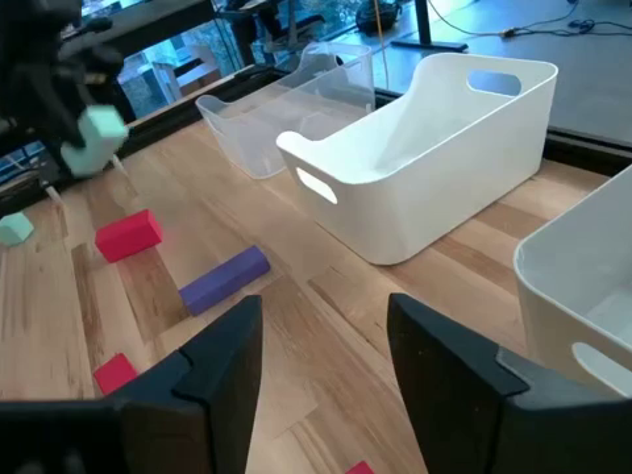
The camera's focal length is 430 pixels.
Input: which one's farther from the fingertips, the red block located at [131, 235] or the purple block located at [227, 278]?
Output: the red block
Input: Give the sideways direction in the photo in which the white bin located at [396, 178] must be moved to align with the gripper.
Output: left
Input: Relative to the photo, should the white bin located at [396, 178] be pushed down or up so it arrives at the purple block located at [227, 278]?
Output: down
Input: Relative to the camera, is the white bin located at [396, 178] closer or farther than the red block located at [131, 235]?
Output: closer
